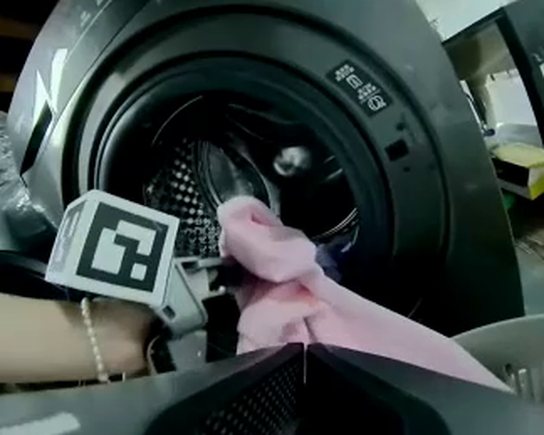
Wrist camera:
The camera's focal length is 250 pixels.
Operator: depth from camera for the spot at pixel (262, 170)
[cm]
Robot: about 70.8 centimeters
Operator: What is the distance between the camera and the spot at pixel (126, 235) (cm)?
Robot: about 15.9 centimeters
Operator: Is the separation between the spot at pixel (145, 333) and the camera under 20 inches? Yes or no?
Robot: yes
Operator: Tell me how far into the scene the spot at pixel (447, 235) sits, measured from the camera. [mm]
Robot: about 219 millimeters
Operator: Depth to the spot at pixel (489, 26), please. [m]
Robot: about 0.382 meters
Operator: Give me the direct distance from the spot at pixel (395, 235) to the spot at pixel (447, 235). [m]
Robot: about 0.054 meters
